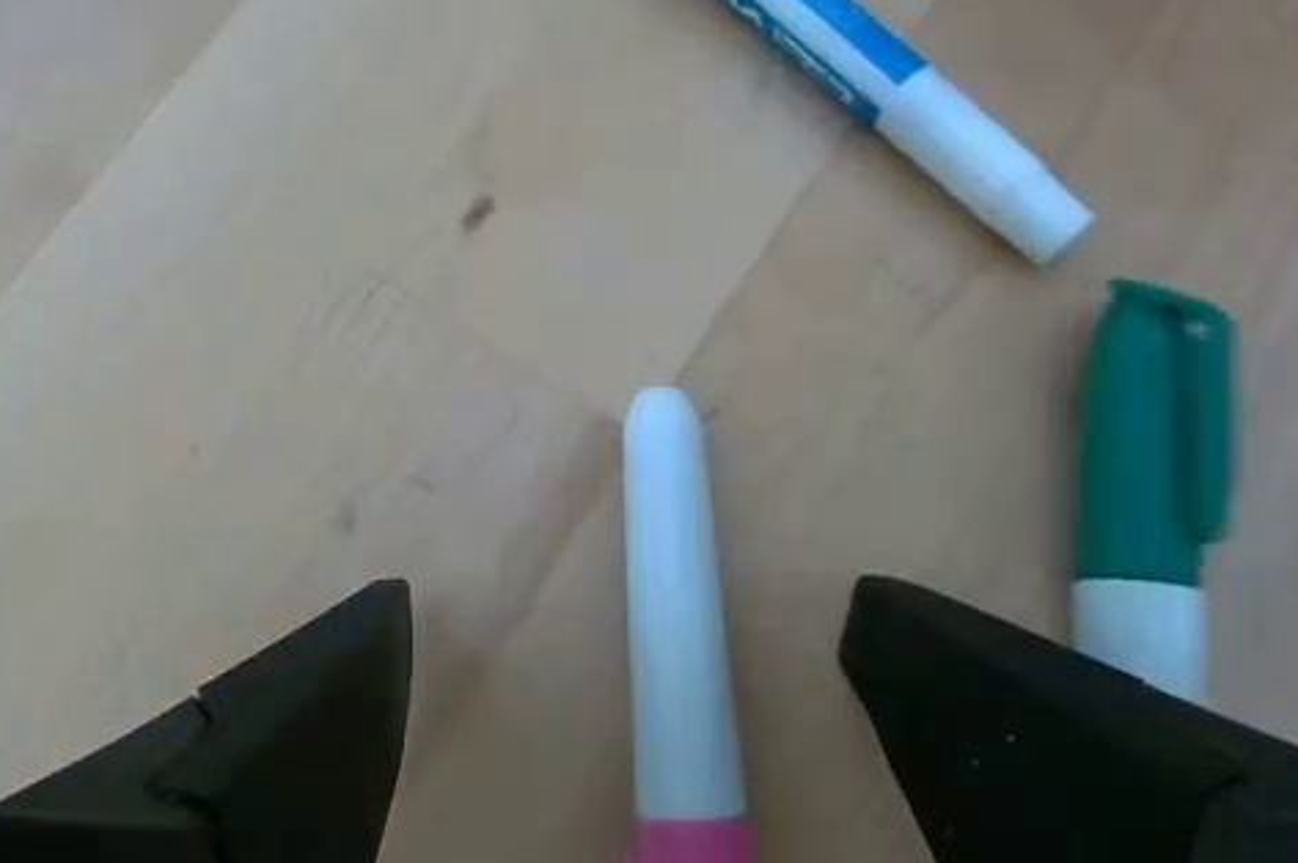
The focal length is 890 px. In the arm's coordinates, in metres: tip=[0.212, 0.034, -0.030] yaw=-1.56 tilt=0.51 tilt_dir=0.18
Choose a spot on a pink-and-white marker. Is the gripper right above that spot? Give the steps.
Pink-and-white marker: at (675, 636)
Spot straight below the gripper: (628, 609)
Gap right in the image ≈ 0.005 m
Gap up in the image ≈ -0.002 m
Image right, in the arm's axes = (cos(yaw), sin(yaw)) = (cos(-1.56), sin(-1.56)) = (0.011, -1.000)
Image up, in the arm's axes = (-sin(yaw), cos(yaw)) = (1.000, 0.011)
Move = gap right · image right + gap up · image up = 0.005 · (0.011, -1.000) + (-0.002) · (1.000, 0.011) = (-0.002, -0.005) m
New position = tip + move = (0.212, 0.034) + (-0.002, -0.005) = (0.210, 0.029) m
Distance to move = √((-0.002)² + (-0.005)²) = 0.005 m
Lined up (within 0.02 m)? 0.005 < 0.02, so yes
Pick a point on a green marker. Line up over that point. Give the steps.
Green marker: at (1150, 487)
Spot straight below the gripper: (628, 609)
Gap right in the image ≈ 0.050 m
Gap up in the image ≈ 0.011 m
Image right, in the arm's axes = (cos(yaw), sin(yaw)) = (cos(-1.56), sin(-1.56)) = (0.011, -1.000)
Image up, in the arm's axes = (-sin(yaw), cos(yaw)) = (1.000, 0.011)
Move = gap right · image right + gap up · image up = 0.050 · (0.011, -1.000) + 0.011 · (1.000, 0.011) = (0.012, -0.050) m
New position = tip + move = (0.212, 0.034) + (0.012, -0.050) = (0.224, -0.016) m
Distance to move = √(0.012² + (-0.050)²) = 0.051 m
Lined up before the move (within 0.02 m)? 0.051 ≥ 0.02, so no
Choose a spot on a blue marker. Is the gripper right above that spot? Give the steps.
Blue marker: at (867, 75)
Spot straight below the gripper: (628, 609)
Gap right in the image ≈ 0.027 m
Gap up in the image ≈ 0.056 m
Image right, in the arm's axes = (cos(yaw), sin(yaw)) = (cos(-1.56), sin(-1.56)) = (0.011, -1.000)
Image up, in the arm's axes = (-sin(yaw), cos(yaw)) = (1.000, 0.011)
Move = gap right · image right + gap up · image up = 0.027 · (0.011, -1.000) + 0.056 · (1.000, 0.011) = (0.056, -0.026) m
New position = tip + move = (0.212, 0.034) + (0.056, -0.026) = (0.268, 0.008) m
Distance to move = √(0.056² + (-0.026)²) = 0.062 m
Lined up (within 0.02 m)? 0.062 ≥ 0.02, so no
